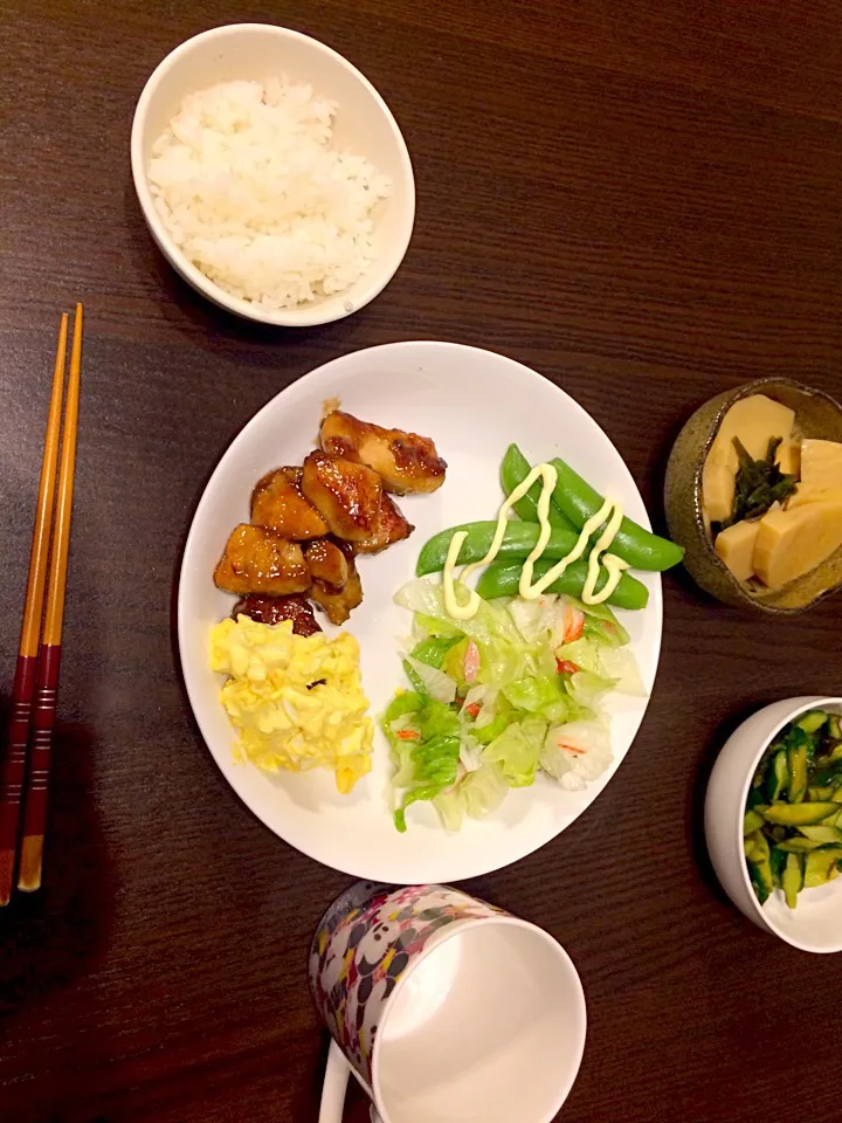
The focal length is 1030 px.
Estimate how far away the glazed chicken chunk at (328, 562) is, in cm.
43.1
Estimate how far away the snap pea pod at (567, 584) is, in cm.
47.1
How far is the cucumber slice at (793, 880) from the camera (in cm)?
48.5
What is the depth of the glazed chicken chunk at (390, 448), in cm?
44.3
